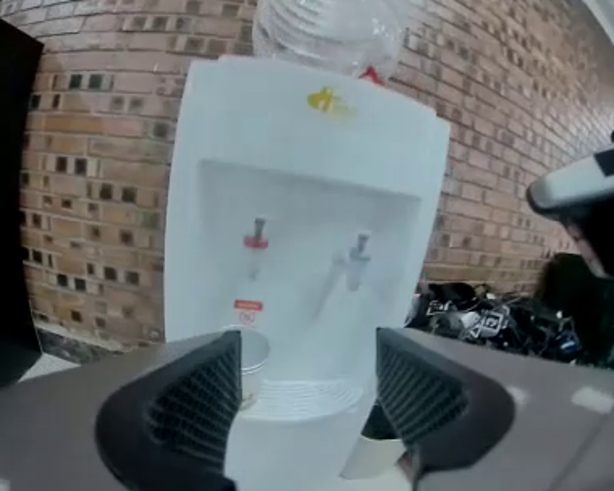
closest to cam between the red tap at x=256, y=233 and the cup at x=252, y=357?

the red tap

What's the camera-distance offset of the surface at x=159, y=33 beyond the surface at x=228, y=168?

Around 23.8 cm, I think.

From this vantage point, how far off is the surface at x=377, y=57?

Around 27.6 cm.

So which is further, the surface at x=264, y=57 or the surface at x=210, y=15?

The surface at x=210, y=15, I'd say.

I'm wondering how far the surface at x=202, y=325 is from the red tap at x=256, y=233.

Estimated: 12.6 cm.

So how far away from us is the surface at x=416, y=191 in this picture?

I'd estimate 25.6 cm.

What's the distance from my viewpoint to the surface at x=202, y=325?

Close to 26.4 cm.

